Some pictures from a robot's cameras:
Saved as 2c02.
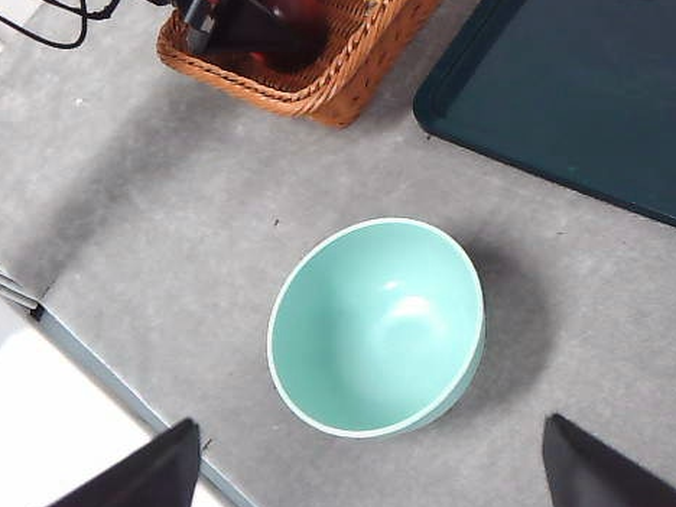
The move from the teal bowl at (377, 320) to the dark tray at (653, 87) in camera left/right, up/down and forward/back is 0.160m right, 0.136m up and 0.001m back.
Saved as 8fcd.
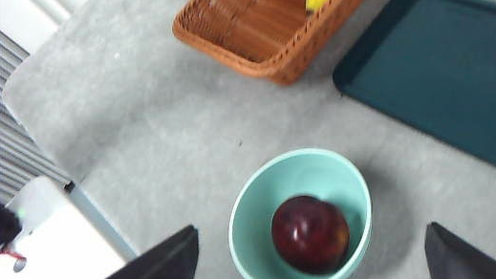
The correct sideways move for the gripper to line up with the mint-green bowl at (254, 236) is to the left.
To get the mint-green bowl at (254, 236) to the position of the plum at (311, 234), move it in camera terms 0.047m right, 0.012m up and 0.043m back.
